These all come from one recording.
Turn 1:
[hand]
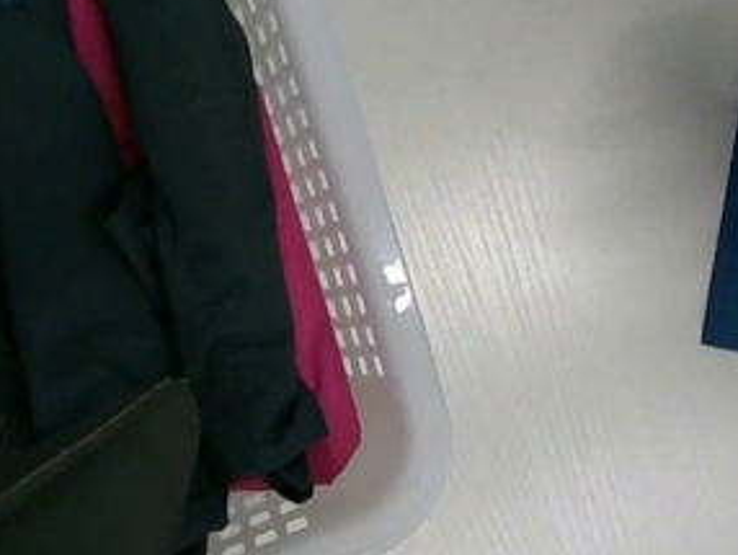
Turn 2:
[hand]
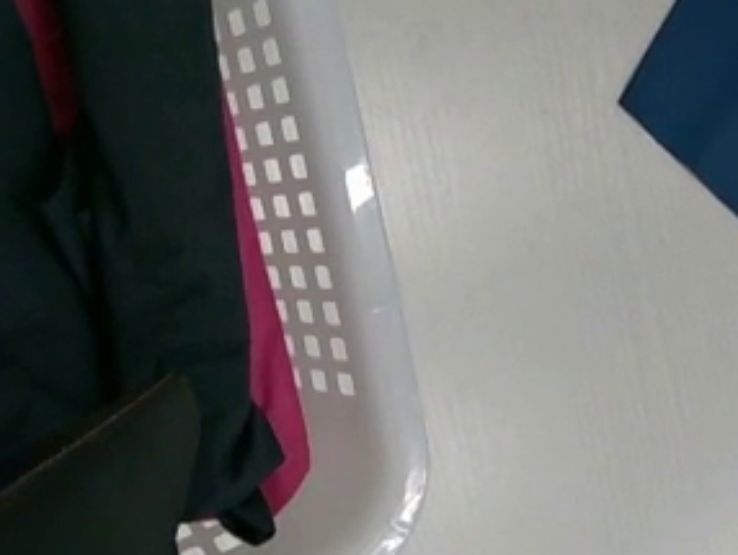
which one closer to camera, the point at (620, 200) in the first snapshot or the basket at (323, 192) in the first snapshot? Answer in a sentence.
Depth-wise, of the point at (620, 200) in the first snapshot and the basket at (323, 192) in the first snapshot, the nearer is the basket at (323, 192) in the first snapshot.
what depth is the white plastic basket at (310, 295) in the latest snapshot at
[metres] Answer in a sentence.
From where the picture was taken, the white plastic basket at (310, 295) in the latest snapshot is about 0.29m away.
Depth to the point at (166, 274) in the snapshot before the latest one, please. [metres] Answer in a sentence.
The point at (166, 274) in the snapshot before the latest one sits 0.31m from the camera.
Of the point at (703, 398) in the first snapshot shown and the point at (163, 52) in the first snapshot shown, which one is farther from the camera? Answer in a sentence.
Seen from the camera, of the point at (163, 52) in the first snapshot shown and the point at (703, 398) in the first snapshot shown the further one is the point at (703, 398) in the first snapshot shown.
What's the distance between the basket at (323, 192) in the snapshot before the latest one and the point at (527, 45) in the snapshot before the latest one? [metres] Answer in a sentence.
Taking depth into account, the basket at (323, 192) in the snapshot before the latest one and the point at (527, 45) in the snapshot before the latest one are 0.15m apart.
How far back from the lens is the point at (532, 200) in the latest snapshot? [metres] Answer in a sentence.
The camera is separated from the point at (532, 200) in the latest snapshot by 0.41m.
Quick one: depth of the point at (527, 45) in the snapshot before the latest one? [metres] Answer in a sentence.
The distance from the camera to the point at (527, 45) in the snapshot before the latest one comes out to 0.42m.
